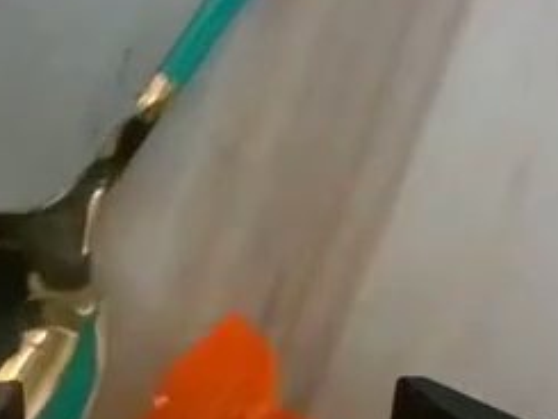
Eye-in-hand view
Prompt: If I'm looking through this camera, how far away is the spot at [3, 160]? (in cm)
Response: Approx. 11.4 centimeters

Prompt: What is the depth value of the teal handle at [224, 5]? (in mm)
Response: Approx. 121 millimeters

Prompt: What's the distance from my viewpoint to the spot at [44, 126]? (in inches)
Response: Approx. 4.6 inches

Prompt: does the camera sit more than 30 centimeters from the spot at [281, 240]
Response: No

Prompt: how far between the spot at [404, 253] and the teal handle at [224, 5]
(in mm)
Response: Approx. 53 millimeters

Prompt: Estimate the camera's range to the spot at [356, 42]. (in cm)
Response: Approx. 13.2 centimeters

